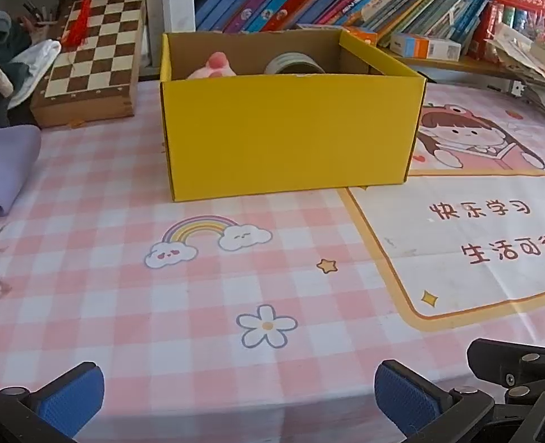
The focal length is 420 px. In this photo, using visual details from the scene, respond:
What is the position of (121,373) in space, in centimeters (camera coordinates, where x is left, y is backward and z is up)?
(9.4, -23.7, -9.4)

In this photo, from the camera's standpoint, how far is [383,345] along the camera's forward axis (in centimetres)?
26.5

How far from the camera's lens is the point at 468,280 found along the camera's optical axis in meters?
0.319

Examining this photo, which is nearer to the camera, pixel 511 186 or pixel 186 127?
pixel 186 127

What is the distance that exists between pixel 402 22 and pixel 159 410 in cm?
81.5

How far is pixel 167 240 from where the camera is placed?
1.121 ft

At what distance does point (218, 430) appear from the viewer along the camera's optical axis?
230 mm

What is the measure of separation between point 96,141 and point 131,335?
1.029 ft

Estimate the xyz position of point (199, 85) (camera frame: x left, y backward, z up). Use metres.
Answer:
(0.056, -0.320, 0.109)

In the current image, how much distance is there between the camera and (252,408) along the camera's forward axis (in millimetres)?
227

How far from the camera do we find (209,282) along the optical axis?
0.305 m

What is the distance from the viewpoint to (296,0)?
27.94 inches

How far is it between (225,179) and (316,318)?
160mm

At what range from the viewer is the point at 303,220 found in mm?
370

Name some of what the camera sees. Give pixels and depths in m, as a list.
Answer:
- pink toy (214,64): 0.475 m
- yellow box (288,139): 0.368 m
- pink checked tablecloth (127,303): 0.284 m
- tape roll (293,64): 0.506 m

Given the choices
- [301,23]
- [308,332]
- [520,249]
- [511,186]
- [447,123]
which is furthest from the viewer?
[301,23]

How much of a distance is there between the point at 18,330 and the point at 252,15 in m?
0.669

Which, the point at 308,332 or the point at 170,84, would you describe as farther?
the point at 170,84
